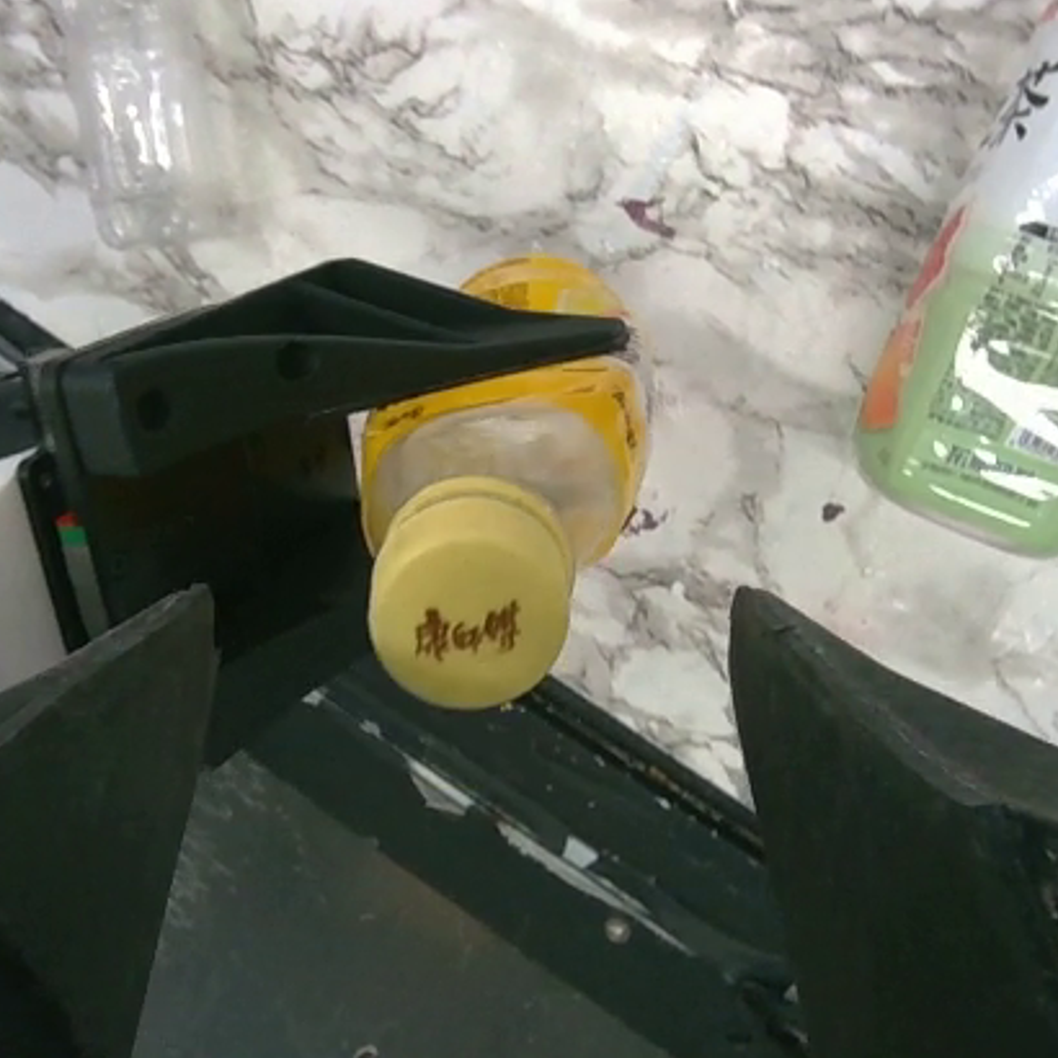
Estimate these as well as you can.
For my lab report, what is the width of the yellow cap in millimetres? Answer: I'd put it at 29 millimeters.
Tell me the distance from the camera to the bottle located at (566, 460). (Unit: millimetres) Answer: The depth is 189 millimeters.
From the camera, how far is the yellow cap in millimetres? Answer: Around 144 millimeters.
